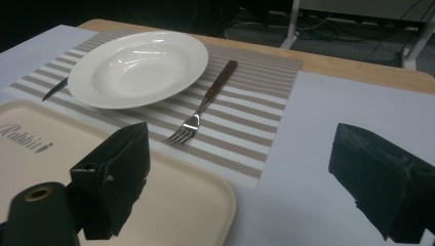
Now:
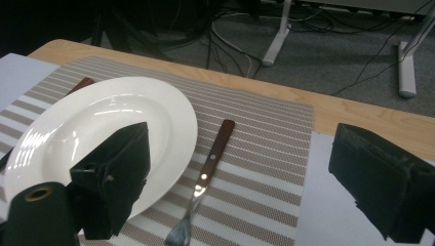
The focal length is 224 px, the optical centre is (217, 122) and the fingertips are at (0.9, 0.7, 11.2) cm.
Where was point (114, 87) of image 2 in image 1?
[147, 37]
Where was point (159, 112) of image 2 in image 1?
[180, 53]
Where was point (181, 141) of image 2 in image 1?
[193, 68]
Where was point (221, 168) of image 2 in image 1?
[224, 89]
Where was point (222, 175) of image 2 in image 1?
[225, 93]
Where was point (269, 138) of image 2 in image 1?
[263, 73]
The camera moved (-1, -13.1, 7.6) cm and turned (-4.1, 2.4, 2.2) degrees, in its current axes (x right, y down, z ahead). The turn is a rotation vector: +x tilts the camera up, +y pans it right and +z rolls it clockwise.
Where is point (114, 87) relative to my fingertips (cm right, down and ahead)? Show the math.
Match in image 1: (147, 37)
Lens distortion: small
With the camera's turn undone = (147, 37) rotated by (4.1, -2.4, -2.2) degrees = (131, 20)
Shift in y = 20 - 87 = -67 px
Pixels from centre = 20 - 122 = -102 px
Depth = (focal length · move down - pixels from centre · move ahead) / shift = (224 · (-13.1) - (-102) · 7.6) / (-67) = (-2934.4 - (-775.2)) / (-67) = -2159.2 / (-67) = 32.2 cm
Right of the camera = (x - centre x) · depth / focal length = (114 - 217) · 32.2 / 224 = -14.8 cm
Down from the camera = (y - centre y) · depth / focal length = (87 - 122) · 32.2 / 224 = -5.0 cm
From the fingertips = (right, down, depth) - fingertips = (-14.8, -5.0, 32.2) - (0.9, 0.7, 11.2) = (-15.7, -5.7, 21.0) cm
Between the fingers? no
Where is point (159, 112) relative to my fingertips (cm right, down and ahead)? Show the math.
Match in image 1: (180, 53)
Lens distortion: small
With the camera's turn undone = (180, 53) rotated by (4.1, -2.4, -2.2) degrees = (166, 36)
Shift in y = 36 - 112 = -76 px
Pixels from centre = 36 - 122 = -86 px
Depth = (focal length · move down - pixels from centre · move ahead) / shift = (224 · (-13.1) - (-86) · 7.6) / (-76) = (-2934.4 - (-653.6)) / (-76) = -2280.8 / (-76) = 30.0 cm
Right of the camera = (x - centre x) · depth / focal length = (159 - 217) · 30.0 / 224 = -7.8 cm
Down from the camera = (y - centre y) · depth / focal length = (112 - 122) · 30.0 / 224 = -1.3 cm
From the fingertips = (right, down, depth) - fingertips = (-7.8, -1.3, 30.0) - (0.9, 0.7, 11.2) = (-8.7, -2.0, 18.8) cm
Between the fingers? no
